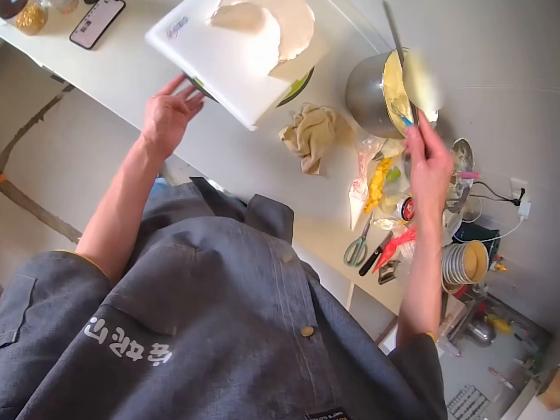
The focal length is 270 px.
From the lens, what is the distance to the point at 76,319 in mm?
155

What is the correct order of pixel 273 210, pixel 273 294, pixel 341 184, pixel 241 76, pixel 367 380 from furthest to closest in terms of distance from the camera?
pixel 341 184 → pixel 273 210 → pixel 241 76 → pixel 273 294 → pixel 367 380

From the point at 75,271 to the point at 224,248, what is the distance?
17.7cm

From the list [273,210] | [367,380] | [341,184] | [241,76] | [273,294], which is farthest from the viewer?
[341,184]

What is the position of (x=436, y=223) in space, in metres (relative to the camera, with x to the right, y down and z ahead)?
(0.225, 0.020, 0.336)

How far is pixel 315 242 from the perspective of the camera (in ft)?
2.679

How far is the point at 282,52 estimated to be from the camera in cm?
38.7

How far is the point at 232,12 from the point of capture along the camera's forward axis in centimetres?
35.3

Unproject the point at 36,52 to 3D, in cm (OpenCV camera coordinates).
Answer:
(-54.7, -38.5, 34.9)

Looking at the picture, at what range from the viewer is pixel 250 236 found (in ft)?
1.089

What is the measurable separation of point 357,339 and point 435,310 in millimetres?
204

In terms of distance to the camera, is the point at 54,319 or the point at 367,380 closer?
the point at 54,319

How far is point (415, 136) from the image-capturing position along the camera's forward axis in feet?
1.144

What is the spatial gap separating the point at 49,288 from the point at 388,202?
0.895 metres

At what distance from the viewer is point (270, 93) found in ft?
1.548

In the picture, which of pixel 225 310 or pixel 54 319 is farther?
pixel 225 310

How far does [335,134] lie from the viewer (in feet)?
2.289

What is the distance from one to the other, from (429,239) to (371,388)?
22.5cm

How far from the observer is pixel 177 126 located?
41.4 centimetres

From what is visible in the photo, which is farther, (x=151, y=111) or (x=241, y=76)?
(x=241, y=76)

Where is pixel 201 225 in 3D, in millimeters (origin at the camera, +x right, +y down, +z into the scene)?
(-104, 21, 346)

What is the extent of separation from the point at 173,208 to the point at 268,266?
21.5cm

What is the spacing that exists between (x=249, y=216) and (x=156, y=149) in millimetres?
203
